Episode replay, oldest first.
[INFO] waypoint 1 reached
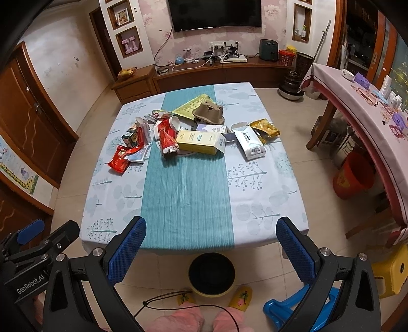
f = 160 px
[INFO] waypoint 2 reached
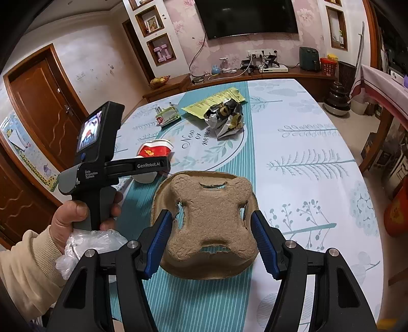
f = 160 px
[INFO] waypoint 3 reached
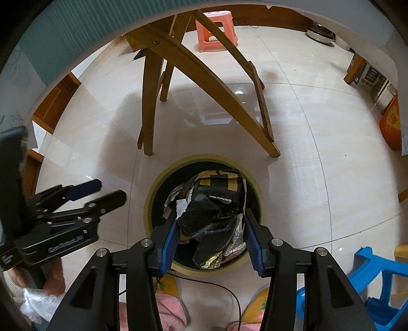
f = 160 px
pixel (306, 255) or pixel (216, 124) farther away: Pixel (216, 124).
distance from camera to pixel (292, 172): 56 cm.
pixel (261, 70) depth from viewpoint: 78 cm.
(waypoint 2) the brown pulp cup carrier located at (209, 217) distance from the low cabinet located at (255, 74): 196 cm.
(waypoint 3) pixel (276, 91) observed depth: 70 cm.
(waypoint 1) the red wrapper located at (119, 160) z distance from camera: 49 cm.
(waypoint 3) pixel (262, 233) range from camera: 9 cm.
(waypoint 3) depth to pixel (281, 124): 63 cm.
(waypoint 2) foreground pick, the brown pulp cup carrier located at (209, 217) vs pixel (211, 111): The brown pulp cup carrier located at (209, 217).
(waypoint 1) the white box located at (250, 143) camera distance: 48 cm.
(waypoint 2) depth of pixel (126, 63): 243 cm.
